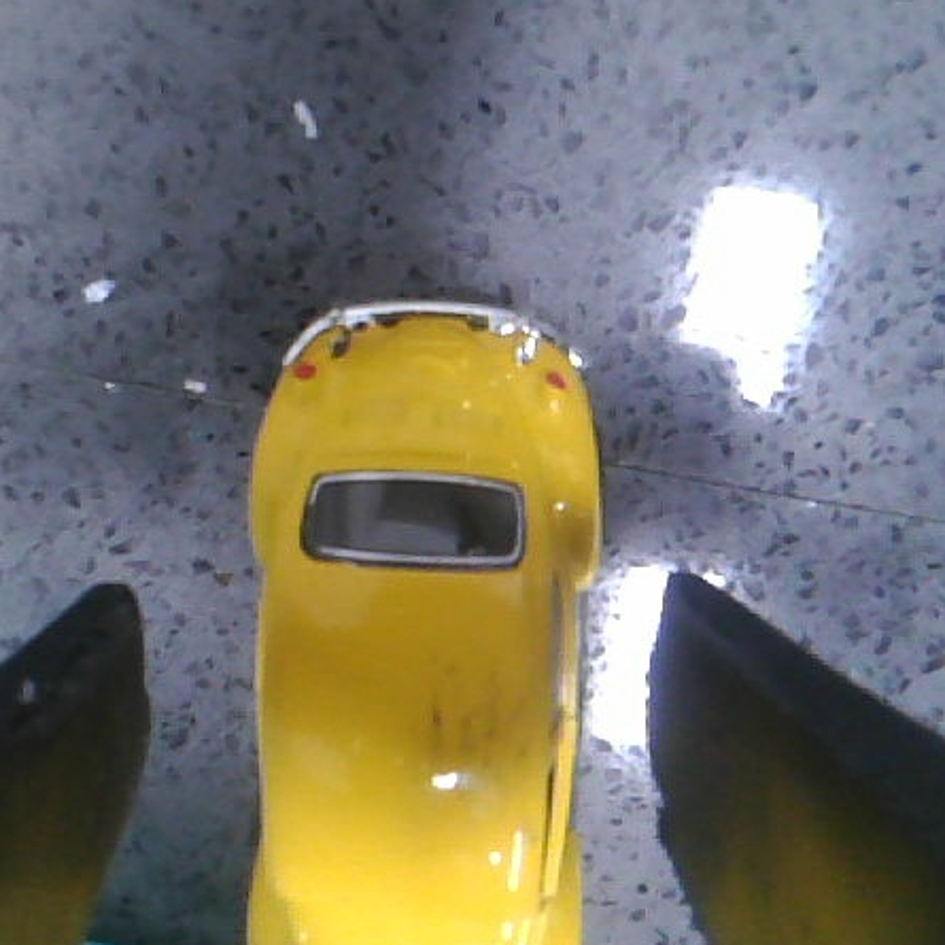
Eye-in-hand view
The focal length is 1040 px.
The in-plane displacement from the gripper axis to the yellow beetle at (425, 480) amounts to 0.5 cm to the right and 2.1 cm up.
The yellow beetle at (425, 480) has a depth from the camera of 12.3 cm.
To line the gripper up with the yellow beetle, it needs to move 0.5 cm to the right.
